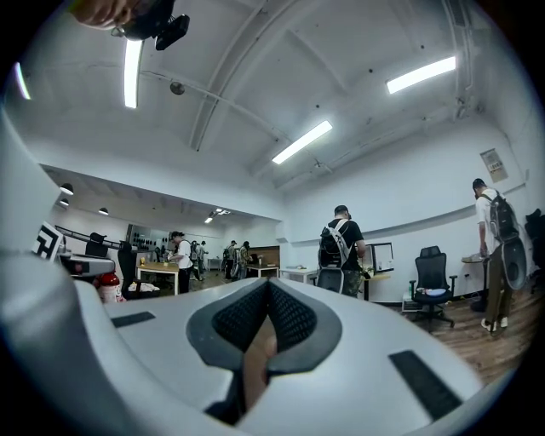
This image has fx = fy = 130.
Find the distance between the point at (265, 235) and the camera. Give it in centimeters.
481.8
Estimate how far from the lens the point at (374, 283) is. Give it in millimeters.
1918
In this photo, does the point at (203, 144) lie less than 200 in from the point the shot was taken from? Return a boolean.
true
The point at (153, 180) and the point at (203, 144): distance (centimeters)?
130.9
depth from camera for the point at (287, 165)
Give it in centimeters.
322.3
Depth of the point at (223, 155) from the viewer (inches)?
117.0
